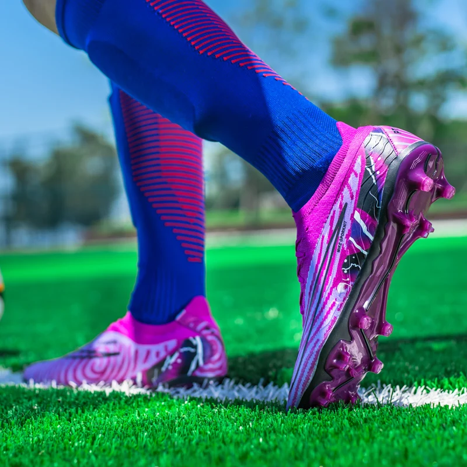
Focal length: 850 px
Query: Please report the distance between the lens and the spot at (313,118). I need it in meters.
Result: It's roughly 0.781 m from the lens.
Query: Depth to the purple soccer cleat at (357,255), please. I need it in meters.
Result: Close to 0.749 m.
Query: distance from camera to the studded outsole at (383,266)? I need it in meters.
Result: The depth is 0.749 m.
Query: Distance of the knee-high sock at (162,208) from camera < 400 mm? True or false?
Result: false
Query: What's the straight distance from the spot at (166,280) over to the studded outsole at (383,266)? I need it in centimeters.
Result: Around 30.7 cm.
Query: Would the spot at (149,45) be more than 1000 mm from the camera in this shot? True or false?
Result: false
